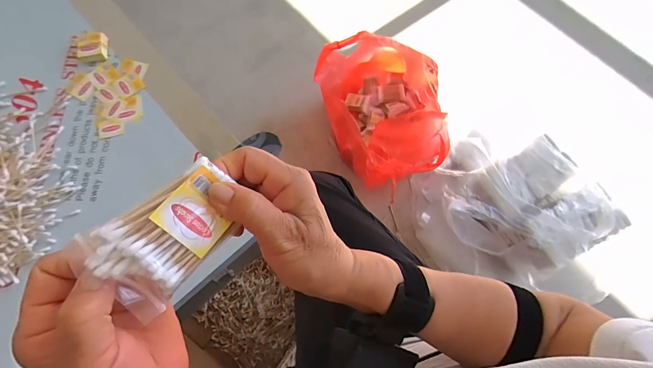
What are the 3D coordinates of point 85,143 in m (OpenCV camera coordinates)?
(-0.377, -0.063, 0.518)

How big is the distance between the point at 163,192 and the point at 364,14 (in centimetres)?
123.3

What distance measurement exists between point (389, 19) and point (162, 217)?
1.14 m

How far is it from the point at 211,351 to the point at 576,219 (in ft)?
2.91

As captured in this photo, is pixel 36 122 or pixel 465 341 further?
pixel 36 122

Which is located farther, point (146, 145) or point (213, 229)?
point (146, 145)

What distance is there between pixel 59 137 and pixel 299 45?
0.79 m

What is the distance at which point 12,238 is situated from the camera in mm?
461

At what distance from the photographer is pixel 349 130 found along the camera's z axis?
2.997 ft

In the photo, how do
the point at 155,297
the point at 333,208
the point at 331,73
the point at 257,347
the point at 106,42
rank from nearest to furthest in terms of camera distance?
the point at 155,297 < the point at 333,208 < the point at 106,42 < the point at 257,347 < the point at 331,73

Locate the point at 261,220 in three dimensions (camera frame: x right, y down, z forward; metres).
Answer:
(-0.040, 0.022, 0.204)

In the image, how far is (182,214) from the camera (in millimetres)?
198

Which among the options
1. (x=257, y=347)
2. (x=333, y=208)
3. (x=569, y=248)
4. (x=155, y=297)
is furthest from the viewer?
(x=257, y=347)

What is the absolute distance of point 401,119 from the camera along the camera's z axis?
0.89 m

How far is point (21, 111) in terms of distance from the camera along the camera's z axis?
0.53 meters

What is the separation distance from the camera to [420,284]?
0.832 feet

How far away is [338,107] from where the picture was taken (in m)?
0.90

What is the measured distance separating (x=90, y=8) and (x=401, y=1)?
95.9cm

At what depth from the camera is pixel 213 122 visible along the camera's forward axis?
548 mm

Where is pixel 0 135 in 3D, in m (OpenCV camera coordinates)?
(-0.504, -0.075, 0.512)

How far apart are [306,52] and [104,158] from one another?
30.42 inches

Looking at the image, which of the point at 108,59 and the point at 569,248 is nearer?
the point at 108,59

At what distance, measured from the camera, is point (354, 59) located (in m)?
0.94
